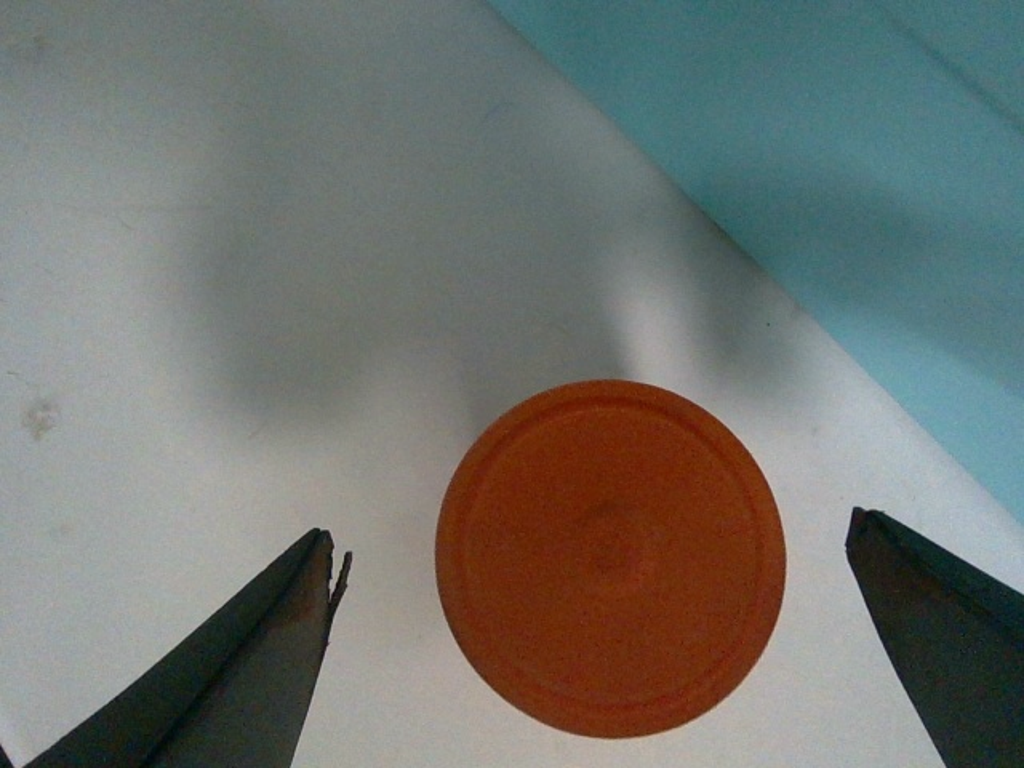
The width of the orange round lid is 4.6cm.
